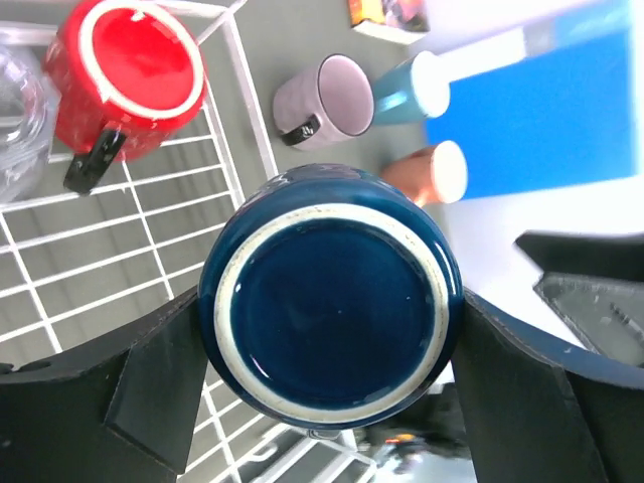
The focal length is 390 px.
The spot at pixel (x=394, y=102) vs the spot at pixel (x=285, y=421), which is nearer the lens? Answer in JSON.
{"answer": "spot at pixel (x=285, y=421)"}
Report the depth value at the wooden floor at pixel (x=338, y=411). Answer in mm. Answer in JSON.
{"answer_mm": null}
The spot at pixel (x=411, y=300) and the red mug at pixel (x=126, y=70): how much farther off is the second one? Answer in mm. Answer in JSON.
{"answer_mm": 108}
